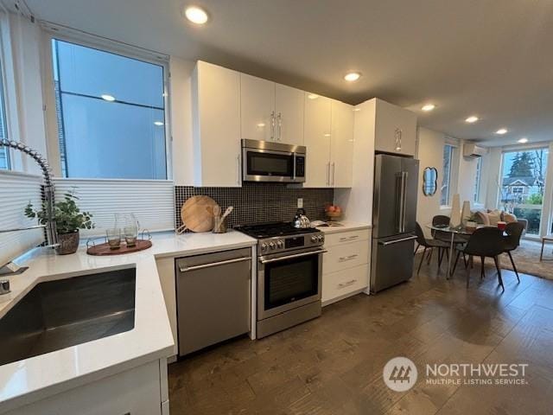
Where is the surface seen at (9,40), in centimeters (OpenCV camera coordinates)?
(-181, -113, 160)

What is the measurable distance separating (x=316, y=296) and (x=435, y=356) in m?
1.05

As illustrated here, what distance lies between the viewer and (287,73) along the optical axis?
242cm

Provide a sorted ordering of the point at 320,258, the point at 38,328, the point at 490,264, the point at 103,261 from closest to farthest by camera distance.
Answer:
the point at 38,328
the point at 103,261
the point at 320,258
the point at 490,264

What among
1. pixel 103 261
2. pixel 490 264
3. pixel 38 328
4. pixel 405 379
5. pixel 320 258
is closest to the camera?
pixel 38 328

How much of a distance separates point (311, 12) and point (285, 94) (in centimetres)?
85

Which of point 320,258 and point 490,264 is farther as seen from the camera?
point 490,264

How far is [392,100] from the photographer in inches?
123

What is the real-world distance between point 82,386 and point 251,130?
2.04 m

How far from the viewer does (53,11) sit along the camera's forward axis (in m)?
1.60

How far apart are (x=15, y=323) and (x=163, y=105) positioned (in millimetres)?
1948

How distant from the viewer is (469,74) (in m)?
2.39

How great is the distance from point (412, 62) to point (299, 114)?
111 centimetres

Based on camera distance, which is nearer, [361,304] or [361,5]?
[361,5]

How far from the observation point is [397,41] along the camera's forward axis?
1.85m

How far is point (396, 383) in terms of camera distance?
1.66 meters

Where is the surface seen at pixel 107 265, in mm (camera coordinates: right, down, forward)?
(-957, 330, 1342)

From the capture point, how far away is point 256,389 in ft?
5.22

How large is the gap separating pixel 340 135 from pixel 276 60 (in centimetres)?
113

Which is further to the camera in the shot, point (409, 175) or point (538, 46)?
point (409, 175)

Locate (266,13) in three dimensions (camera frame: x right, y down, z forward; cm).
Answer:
(-7, -129, 157)

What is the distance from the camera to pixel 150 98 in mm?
2230

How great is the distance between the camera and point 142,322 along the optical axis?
77 cm
